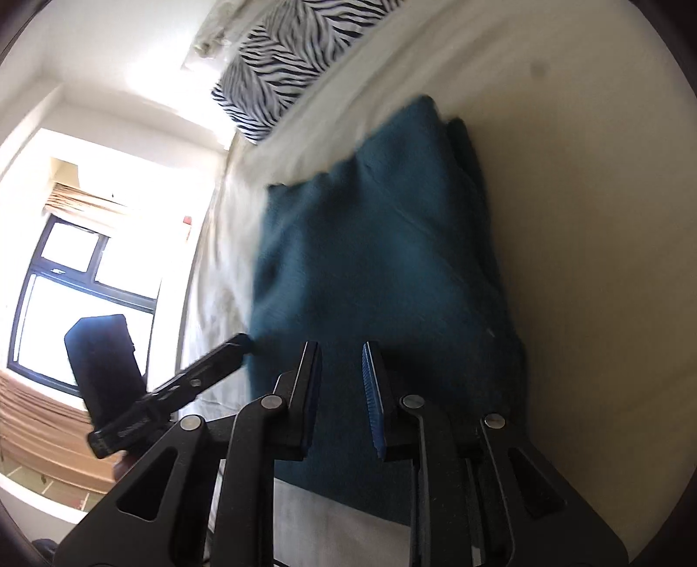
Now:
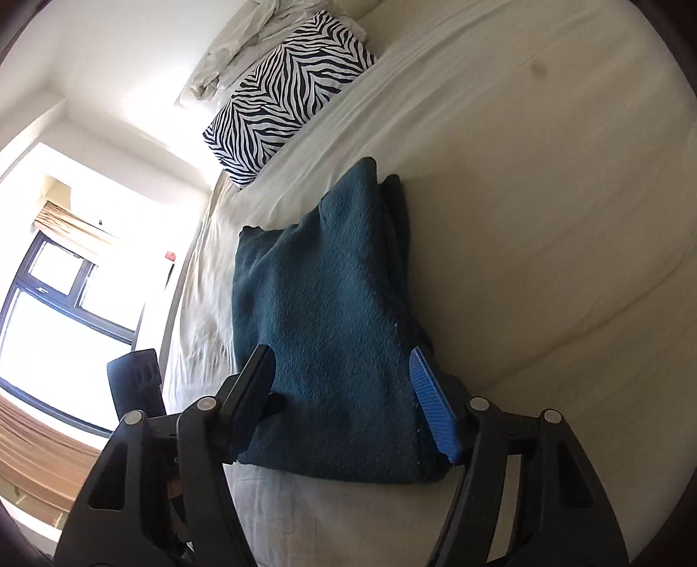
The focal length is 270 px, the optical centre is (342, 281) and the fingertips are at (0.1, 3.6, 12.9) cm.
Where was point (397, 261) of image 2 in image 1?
[485, 233]
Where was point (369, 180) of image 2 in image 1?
[431, 121]
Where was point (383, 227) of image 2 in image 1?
[464, 185]
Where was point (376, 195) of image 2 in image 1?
[445, 140]
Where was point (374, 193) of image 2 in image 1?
[442, 137]
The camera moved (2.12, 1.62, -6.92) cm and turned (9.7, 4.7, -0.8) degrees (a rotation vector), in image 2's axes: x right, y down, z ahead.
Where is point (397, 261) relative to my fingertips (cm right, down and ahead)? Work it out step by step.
Same point in image 1: (485, 233)
Lens distortion: too large to triangulate
Depth by eye ≈ 22.0 cm
Right of the camera = (x - centre x) * depth / focal length = (397 - 342) * 22.0 / 270 = 4.5 cm
Down from the camera = (y - centre y) * depth / focal length = (261 - 281) * 22.0 / 270 = -1.6 cm
From the fingertips = (right, down, depth) - fingertips = (4.5, -1.6, 22.0) - (0.1, 3.6, 12.9) = (4.4, -5.2, 9.1) cm
Between the fingers? no
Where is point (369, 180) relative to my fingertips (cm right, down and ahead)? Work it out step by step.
Same point in image 1: (431, 121)
Lens distortion: too large to triangulate
Depth by eye ≈ 25.8 cm
Right of the camera ≈ 2.7 cm
Down from the camera ≈ -10.2 cm
From the fingertips = (right, down, depth) - fingertips = (2.7, -10.2, 25.8) - (0.1, 3.6, 12.9) = (2.6, -13.8, 12.9) cm
Between the fingers? no
